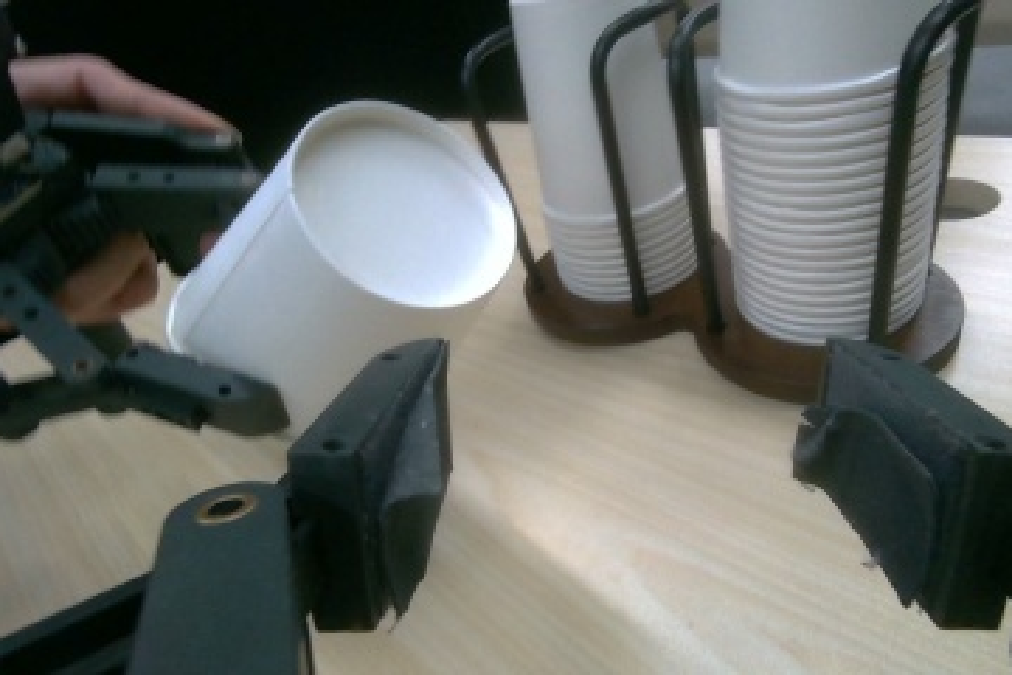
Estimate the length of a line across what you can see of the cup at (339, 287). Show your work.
Physical size ≈ 7.7 cm
Endpoints: (269, 377), (459, 136)
Apparent size = √((459 − 269)² + (377 − 136)²) = 307 px
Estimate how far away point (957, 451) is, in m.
0.068
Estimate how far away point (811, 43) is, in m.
0.177
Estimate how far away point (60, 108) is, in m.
0.208
